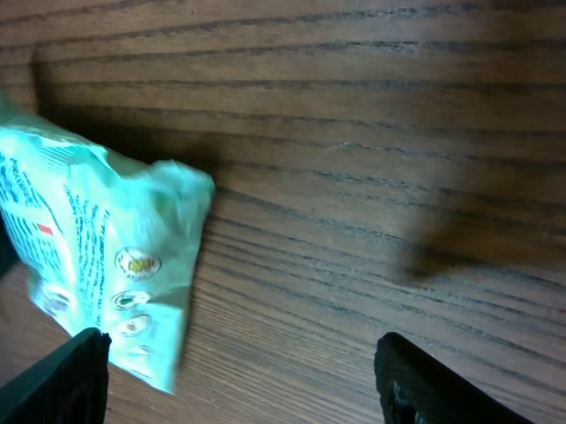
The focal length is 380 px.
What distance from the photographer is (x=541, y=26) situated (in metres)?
0.071

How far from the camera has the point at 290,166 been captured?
0.103m

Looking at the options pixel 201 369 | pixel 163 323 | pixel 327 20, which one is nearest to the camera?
pixel 327 20

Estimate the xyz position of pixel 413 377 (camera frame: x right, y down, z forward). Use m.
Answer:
(0.025, 0.033, 0.077)

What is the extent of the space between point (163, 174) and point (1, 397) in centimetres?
6.2

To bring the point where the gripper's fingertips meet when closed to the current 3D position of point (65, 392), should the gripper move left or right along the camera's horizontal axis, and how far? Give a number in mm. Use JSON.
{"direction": "left", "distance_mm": 34}

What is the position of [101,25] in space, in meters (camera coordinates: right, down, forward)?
(-0.050, -0.052, 0.102)

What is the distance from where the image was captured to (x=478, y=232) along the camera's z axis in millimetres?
94

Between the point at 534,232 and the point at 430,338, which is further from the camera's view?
the point at 430,338

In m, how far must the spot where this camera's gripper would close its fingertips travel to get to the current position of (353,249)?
0.039

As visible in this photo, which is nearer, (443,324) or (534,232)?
(534,232)

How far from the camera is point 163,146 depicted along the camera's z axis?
0.115 meters

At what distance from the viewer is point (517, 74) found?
0.076 m

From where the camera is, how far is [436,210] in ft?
0.310

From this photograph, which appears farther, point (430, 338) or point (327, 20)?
point (430, 338)

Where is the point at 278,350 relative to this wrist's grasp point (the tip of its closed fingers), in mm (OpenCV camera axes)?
(6, 17, 49)

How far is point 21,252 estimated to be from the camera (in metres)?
0.127

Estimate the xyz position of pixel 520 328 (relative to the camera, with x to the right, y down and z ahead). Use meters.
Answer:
(0.061, 0.030, 0.102)

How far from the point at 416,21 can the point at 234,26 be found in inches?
1.59

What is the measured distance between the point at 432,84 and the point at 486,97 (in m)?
0.011

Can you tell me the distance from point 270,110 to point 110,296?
3.04 inches

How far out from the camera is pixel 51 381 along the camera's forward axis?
0.214 feet

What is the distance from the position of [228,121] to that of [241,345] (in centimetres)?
9.1

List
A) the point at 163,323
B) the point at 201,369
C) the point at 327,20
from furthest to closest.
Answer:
the point at 201,369 → the point at 163,323 → the point at 327,20

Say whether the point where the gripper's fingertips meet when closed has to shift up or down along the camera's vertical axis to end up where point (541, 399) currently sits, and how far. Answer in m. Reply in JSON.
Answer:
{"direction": "down", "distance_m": 0.018}

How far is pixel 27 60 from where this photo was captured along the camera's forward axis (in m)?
0.118

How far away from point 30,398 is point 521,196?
0.103 m
